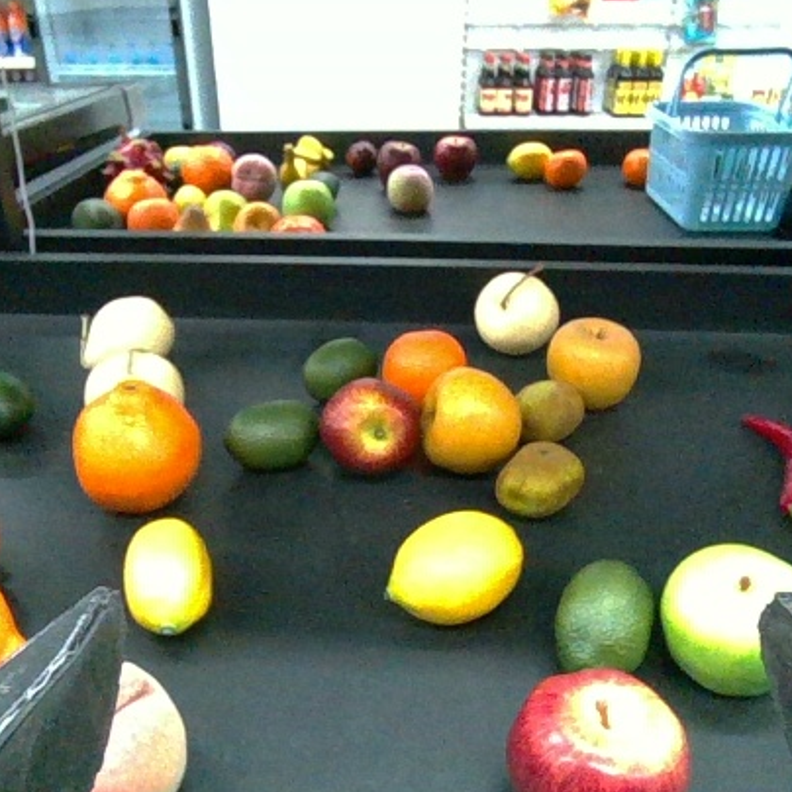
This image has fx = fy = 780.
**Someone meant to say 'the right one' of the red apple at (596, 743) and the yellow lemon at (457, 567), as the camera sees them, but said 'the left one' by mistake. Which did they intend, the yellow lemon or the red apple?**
the red apple

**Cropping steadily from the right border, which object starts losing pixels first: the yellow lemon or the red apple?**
the red apple

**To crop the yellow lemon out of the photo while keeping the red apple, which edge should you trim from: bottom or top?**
top

